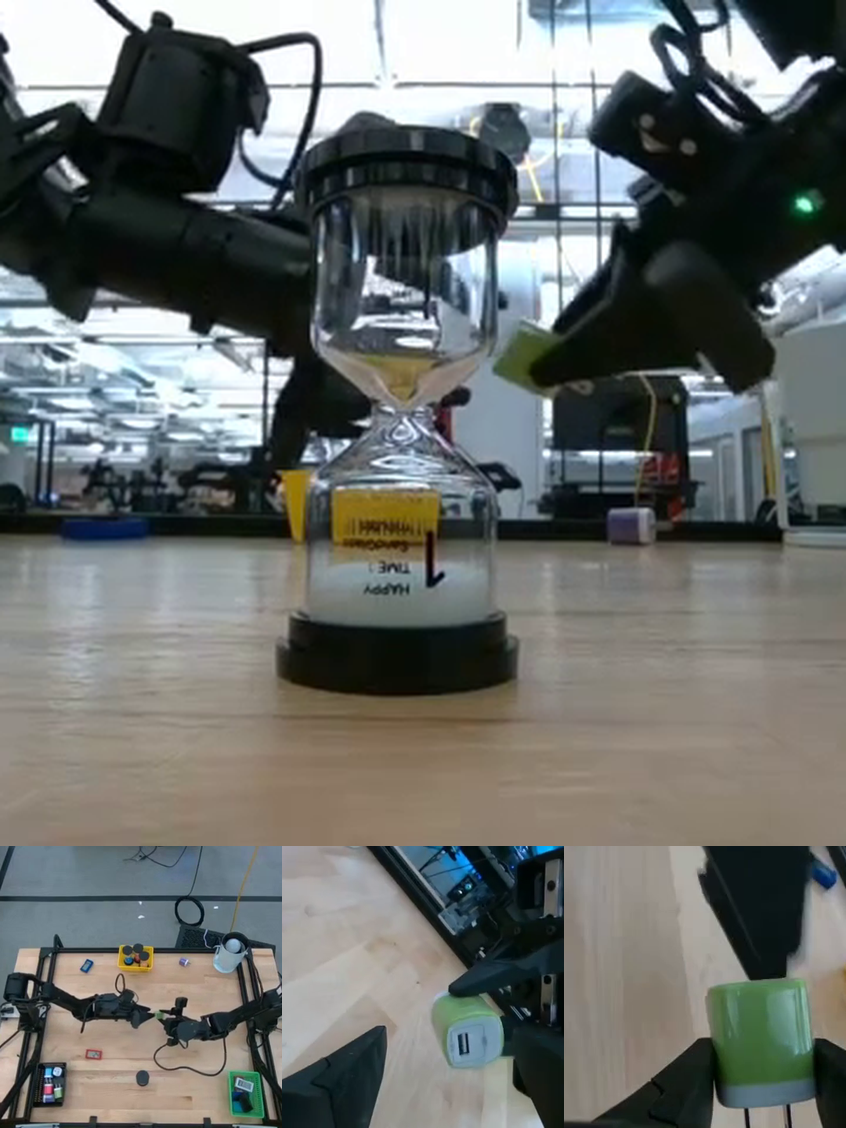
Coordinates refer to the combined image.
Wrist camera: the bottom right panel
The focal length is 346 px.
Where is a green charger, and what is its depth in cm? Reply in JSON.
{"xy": [758, 1040], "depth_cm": 9.7}
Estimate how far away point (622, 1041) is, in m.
0.199
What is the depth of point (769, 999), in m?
0.097
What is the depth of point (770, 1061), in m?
0.096
